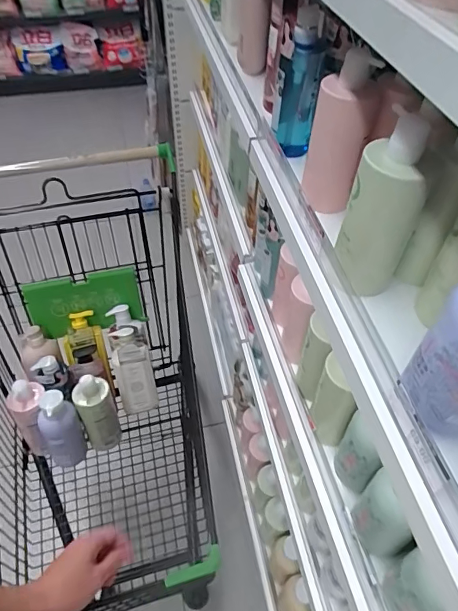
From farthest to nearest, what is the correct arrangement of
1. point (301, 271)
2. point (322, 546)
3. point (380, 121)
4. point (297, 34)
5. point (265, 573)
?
point (265, 573), point (322, 546), point (301, 271), point (297, 34), point (380, 121)

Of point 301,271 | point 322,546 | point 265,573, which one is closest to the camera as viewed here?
point 301,271

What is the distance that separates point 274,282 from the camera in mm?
872

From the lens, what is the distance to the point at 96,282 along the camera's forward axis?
3.447 feet

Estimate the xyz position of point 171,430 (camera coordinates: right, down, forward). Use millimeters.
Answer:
(-136, 292, 1079)

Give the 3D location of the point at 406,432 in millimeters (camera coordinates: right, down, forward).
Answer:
(174, 124, 448)

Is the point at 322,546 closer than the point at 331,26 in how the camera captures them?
No

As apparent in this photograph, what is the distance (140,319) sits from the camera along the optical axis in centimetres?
109.2

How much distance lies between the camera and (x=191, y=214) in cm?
194.1

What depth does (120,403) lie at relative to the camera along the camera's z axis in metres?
1.171

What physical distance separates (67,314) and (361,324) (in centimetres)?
75.3

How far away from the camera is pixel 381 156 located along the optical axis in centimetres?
46.3

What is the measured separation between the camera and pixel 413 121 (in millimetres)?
441

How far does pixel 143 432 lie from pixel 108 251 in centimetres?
43.1

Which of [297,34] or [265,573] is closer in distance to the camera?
[297,34]

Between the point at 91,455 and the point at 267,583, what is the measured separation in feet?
1.877

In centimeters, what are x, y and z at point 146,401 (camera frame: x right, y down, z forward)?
(-19.7, 23.0, 109.9)

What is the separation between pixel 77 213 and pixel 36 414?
0.432m

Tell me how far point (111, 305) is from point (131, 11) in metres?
2.108

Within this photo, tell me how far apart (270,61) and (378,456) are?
69.0cm

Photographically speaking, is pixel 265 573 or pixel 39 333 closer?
pixel 39 333

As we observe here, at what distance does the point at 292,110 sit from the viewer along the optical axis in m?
0.732

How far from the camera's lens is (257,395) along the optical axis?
1.188m
